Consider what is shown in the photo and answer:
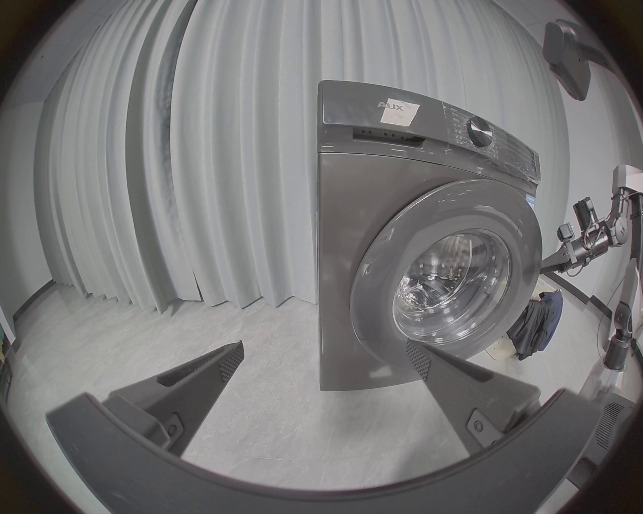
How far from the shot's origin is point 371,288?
1.009 feet

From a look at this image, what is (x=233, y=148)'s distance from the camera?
650 mm

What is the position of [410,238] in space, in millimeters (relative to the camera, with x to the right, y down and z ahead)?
(147, -31, 270)

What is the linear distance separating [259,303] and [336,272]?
81.8cm

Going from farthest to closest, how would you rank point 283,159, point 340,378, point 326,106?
1. point 283,159
2. point 340,378
3. point 326,106

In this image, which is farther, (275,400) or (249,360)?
(249,360)

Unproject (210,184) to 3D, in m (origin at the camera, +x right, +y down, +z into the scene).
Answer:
(-0.489, -0.322, 0.659)

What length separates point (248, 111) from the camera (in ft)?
1.84

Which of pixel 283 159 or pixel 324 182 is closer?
pixel 324 182

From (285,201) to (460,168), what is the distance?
0.67m

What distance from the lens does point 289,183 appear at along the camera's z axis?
726 millimetres

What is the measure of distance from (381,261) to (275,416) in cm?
59.7

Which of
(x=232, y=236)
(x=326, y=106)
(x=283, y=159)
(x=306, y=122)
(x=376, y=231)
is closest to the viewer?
(x=326, y=106)

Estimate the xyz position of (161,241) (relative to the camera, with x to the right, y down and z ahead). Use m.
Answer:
(-0.841, -0.082, 0.719)

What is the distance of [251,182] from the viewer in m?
0.69

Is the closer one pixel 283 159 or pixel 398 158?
pixel 398 158

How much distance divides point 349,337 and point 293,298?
0.69m

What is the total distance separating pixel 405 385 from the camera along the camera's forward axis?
1.740 feet

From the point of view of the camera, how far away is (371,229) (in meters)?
0.29

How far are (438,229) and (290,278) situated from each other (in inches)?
30.83

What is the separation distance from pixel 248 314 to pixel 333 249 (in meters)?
0.81

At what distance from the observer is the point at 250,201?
728 mm

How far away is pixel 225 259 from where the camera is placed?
0.80 metres
